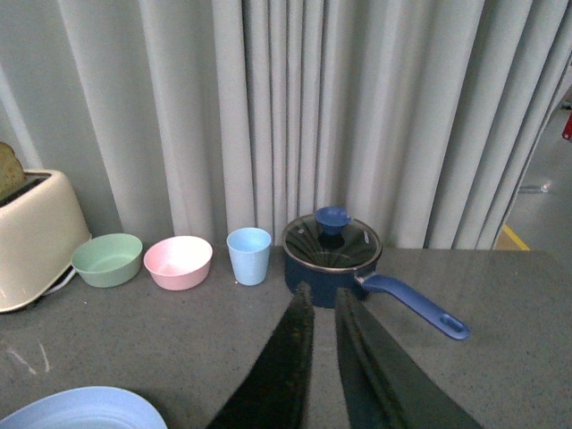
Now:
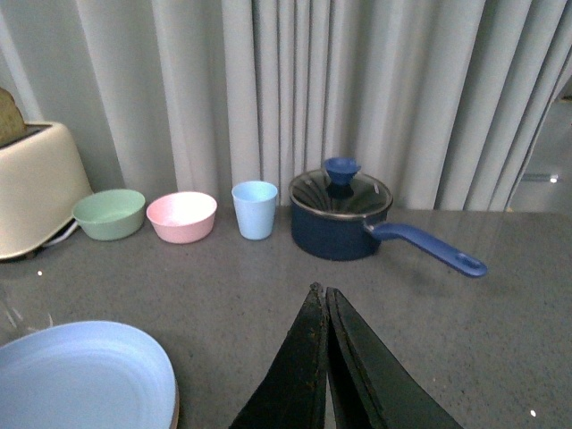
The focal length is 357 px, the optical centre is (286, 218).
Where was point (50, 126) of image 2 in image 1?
[49, 175]
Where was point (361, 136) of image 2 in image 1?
[352, 180]
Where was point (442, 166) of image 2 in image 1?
[431, 207]
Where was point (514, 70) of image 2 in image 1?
[497, 123]
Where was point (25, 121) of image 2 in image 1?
[24, 170]
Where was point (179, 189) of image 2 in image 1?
[175, 230]
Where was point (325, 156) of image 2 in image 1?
[318, 201]
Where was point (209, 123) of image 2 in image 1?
[204, 170]
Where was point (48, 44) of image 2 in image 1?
[48, 97]
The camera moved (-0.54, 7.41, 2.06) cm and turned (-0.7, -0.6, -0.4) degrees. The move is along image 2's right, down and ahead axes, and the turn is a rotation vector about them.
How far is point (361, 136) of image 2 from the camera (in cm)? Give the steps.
In image 1: (352, 180)
Lens distortion: small
Corrected for the turn = (352, 180) rotated by (0.7, 0.6, 0.4) degrees = (356, 176)
Parallax in y = 176 − 136 = 40 px
Pixels from centre = 176 − 218 = -42 px
Depth = (focal length × move down − pixels from centre × move ahead) ÷ parallax = (357 × 7.41 − (-42) × 2.06) ÷ 40 = (2645.37 − (-86.52)) ÷ 40 = 2731.89 ÷ 40 = 68.3 cm
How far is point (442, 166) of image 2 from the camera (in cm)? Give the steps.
In image 1: (431, 207)
Lens distortion: small
Corrected for the turn = (431, 207) rotated by (0.7, 0.6, 0.4) degrees = (436, 204)
Parallax in y = 204 − 166 = 38 px
Pixels from centre = 204 − 218 = -14 px
Depth = (focal length × move down − pixels from centre × move ahead) ÷ parallax = (357 × 7.41 − (-14) × 2.06) ÷ 38 = (2645.37 − (-28.84)) ÷ 38 = 2674.21 ÷ 38 = 70.4 cm
